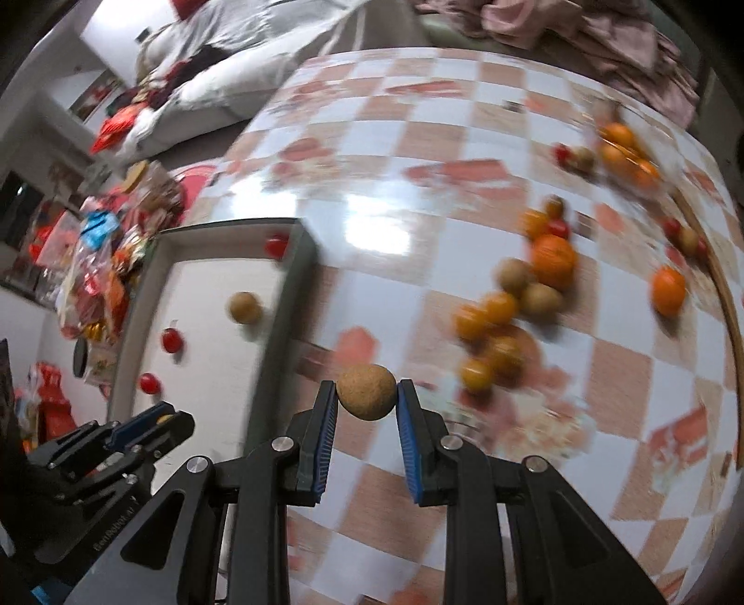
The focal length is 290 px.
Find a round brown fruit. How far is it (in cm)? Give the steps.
Location: (368, 389)
Edge pixels: (336, 392), (396, 392)
Apparent span = 396 - 336 = 60 px
Real span ≈ 2.4 cm
Depth = focal length · real span / apparent span = 290 · 2.4 / 60 = 11.6 cm
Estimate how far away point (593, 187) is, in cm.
18.1
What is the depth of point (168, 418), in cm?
13.9
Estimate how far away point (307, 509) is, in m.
0.17
